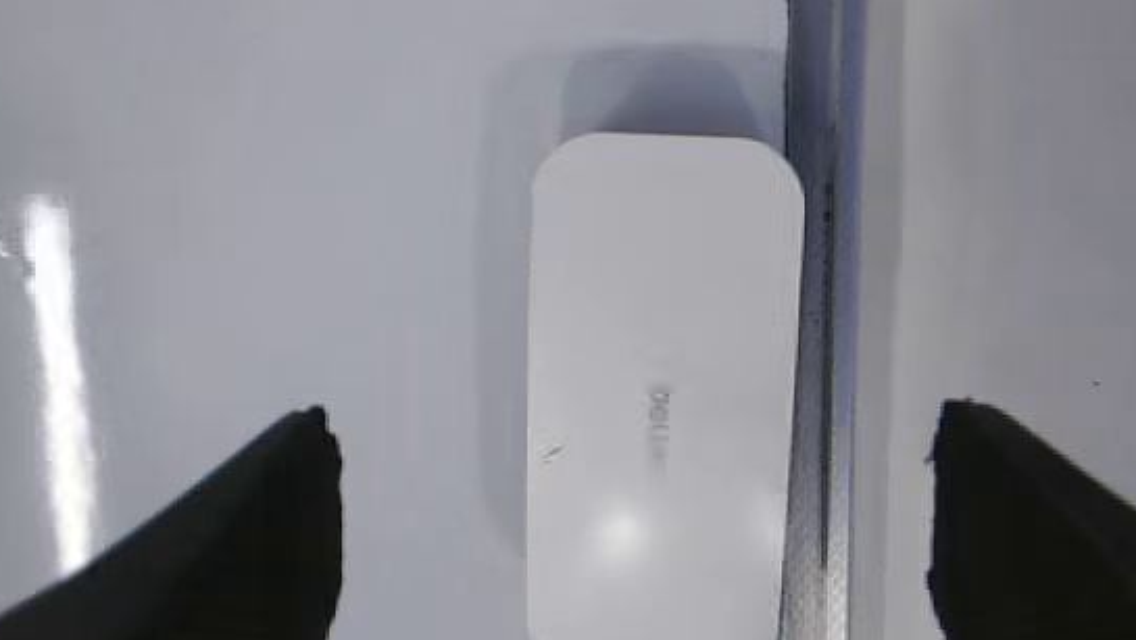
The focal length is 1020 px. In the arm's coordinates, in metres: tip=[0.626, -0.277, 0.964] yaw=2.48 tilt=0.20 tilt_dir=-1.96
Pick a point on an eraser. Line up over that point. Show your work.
Eraser: pixel (655, 399)
Spot straight below the gripper: (647, 247)
Offset right in the picture ≈ 0.003 m
Offset up in the picture ≈ -0.036 m
Picture right, in the arm's axes = (cos(yaw), sin(yaw)) = (cos(2.48), sin(2.48)) = (-0.789, 0.614)
Picture up, in the arm's axes = (-sin(yaw), cos(yaw)) = (-0.614, -0.789)
Move = offset right * picture right + offset up * picture up = 0.003 * (-0.789, 0.614) + (-0.036) * (-0.614, -0.789) = (0.020, 0.030) m
New position = tip + move = (0.626, -0.277) + (0.020, 0.030) = (0.646, -0.247) m
Distance to move = sqrt(0.020^2 + 0.030^2) = 0.036 m
Lined up to begin with (within 0.02 m)? 0.036 >= 0.02, so no
